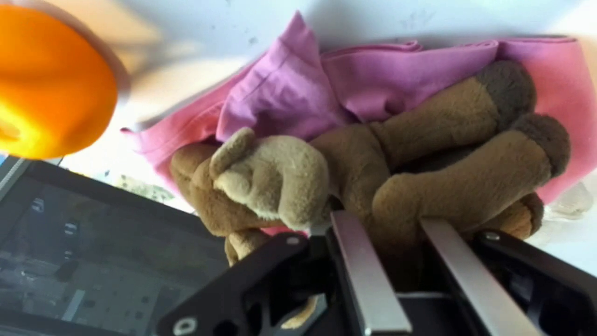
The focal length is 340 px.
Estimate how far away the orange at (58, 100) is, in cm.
16.4
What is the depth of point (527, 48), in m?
0.147
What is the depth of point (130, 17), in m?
0.165
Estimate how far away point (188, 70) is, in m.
0.186
